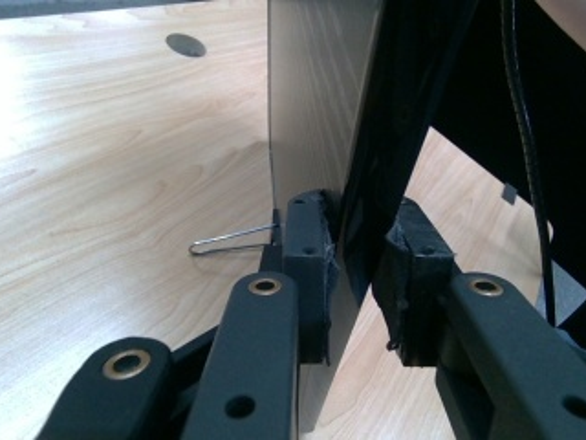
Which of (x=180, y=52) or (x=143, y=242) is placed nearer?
(x=143, y=242)

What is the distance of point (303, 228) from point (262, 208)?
0.946 ft

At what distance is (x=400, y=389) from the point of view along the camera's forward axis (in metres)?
0.31

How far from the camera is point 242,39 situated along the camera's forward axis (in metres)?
0.56

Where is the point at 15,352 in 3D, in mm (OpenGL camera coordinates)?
(-160, -77, -235)

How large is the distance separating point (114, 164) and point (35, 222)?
81 mm

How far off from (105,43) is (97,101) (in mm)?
102

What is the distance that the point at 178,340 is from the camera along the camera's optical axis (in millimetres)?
272

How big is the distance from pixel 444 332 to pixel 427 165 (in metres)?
0.49

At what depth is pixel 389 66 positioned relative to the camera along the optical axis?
0.07m

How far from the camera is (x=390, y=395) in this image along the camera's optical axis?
304mm

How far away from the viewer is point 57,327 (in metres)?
0.25

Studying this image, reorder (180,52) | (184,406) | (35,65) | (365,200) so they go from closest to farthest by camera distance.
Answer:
(184,406), (365,200), (35,65), (180,52)

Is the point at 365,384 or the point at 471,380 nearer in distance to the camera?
the point at 471,380

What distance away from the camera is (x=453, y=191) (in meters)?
0.52

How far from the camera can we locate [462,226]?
0.48m

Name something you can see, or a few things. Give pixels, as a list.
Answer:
- wire clip (227,241)

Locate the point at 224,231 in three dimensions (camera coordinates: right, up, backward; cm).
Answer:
(-5.8, -1.0, -34.3)
